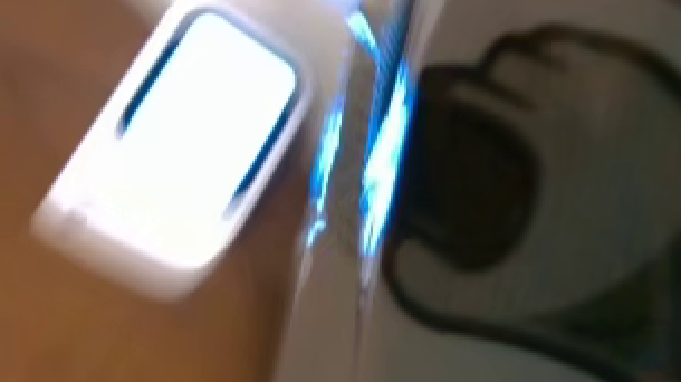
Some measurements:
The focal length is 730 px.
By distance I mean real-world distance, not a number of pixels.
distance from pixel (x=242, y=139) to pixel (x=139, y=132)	5.1cm
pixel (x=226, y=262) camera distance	45.1cm
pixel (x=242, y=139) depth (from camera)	39.3cm
